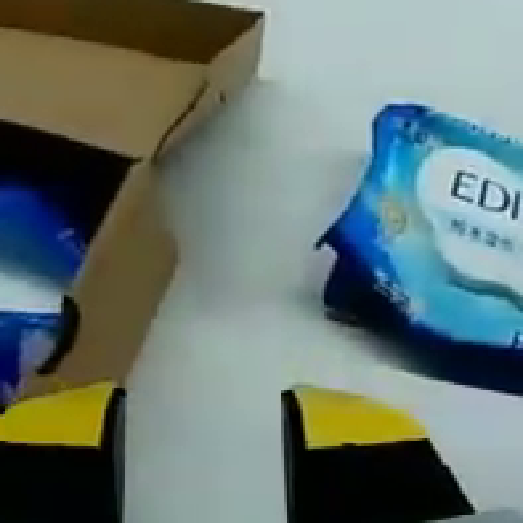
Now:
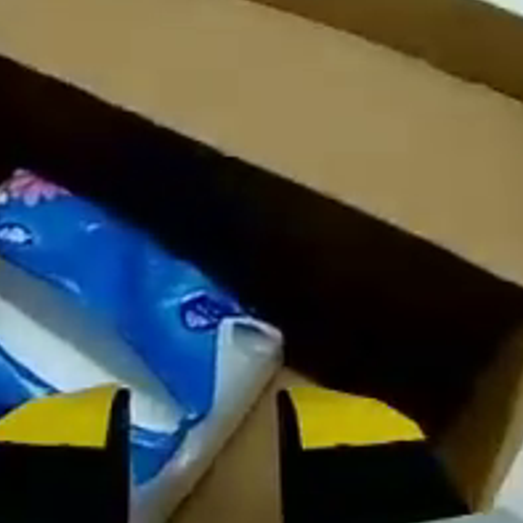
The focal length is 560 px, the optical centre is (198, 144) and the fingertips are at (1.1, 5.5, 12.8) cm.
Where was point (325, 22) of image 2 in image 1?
[81, 38]
